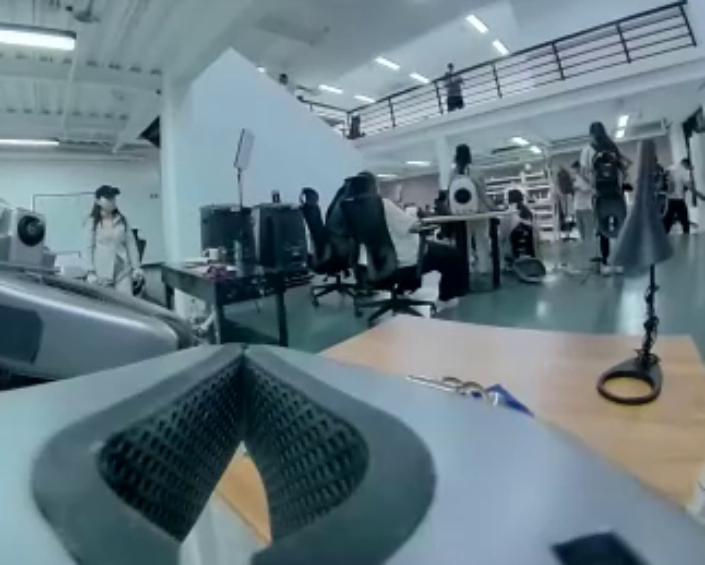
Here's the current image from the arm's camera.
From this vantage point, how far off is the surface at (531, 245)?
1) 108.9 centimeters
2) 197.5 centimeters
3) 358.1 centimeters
3
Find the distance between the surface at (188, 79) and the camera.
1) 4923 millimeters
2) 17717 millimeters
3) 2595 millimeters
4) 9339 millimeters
3
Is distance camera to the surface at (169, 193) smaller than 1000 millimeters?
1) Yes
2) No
2
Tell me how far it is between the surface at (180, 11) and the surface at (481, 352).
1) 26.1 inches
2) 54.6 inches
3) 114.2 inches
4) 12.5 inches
3
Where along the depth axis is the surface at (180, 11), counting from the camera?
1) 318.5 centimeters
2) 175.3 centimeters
2
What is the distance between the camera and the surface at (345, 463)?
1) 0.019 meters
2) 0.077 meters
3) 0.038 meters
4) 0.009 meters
2
